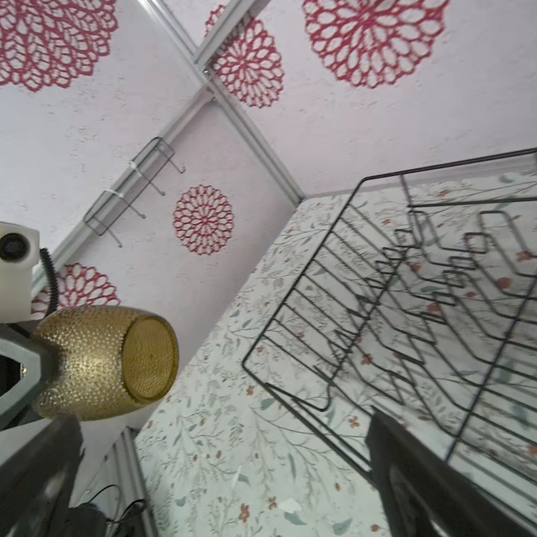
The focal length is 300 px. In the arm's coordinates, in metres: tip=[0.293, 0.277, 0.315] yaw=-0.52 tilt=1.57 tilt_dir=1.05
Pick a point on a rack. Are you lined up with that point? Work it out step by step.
Rack: pixel (466, 314)
Where the gripper would land if it went straight down: below the image
Offset right in the image ≈ 0.128 m
Offset up in the image ≈ 0.224 m
Image right, in the arm's axes = (cos(yaw), sin(yaw)) = (cos(-0.52), sin(-0.52)) = (0.868, -0.497)
Image up, in the arm's axes = (-sin(yaw), cos(yaw)) = (0.497, 0.868)
Move = offset right * image right + offset up * image up = 0.128 * (0.868, -0.497) + 0.224 * (0.497, 0.868) = (0.222, 0.131) m
Target = tip + move = (0.293, 0.277) + (0.222, 0.131) = (0.515, 0.408) m
Length of the move = sqrt(0.222^2 + 0.131^2) = 0.258 m
Lined up (within 0.02 m)? 0.258 >= 0.02, so no
